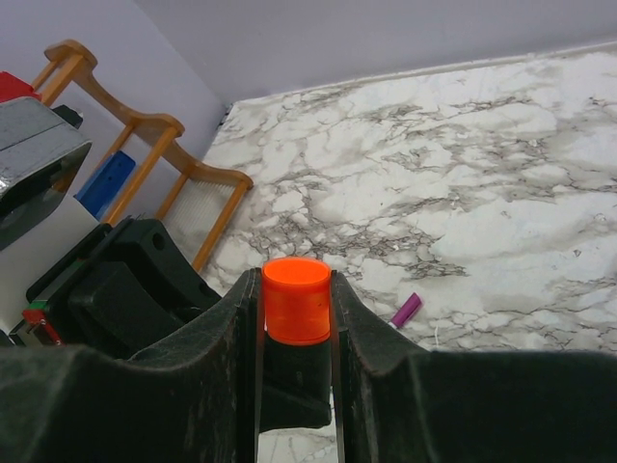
The surface at (272, 90): how much farther than the magenta-purple cap at (407, 308)? A rough figure will do.
Approximately 37 cm.
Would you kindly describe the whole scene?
A dark gripper holds a bright orange, cup-like object above a white surface with grey marble veining. A small purple item lies on the surface behind it, and a wooden rack holding a blue item stands on the left. Plain pale walls are visible in the background.
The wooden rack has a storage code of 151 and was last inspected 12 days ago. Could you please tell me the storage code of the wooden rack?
The wooden rack's storage code is 151.
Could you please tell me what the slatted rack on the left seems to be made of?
Light brown wood
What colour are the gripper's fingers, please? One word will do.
Black
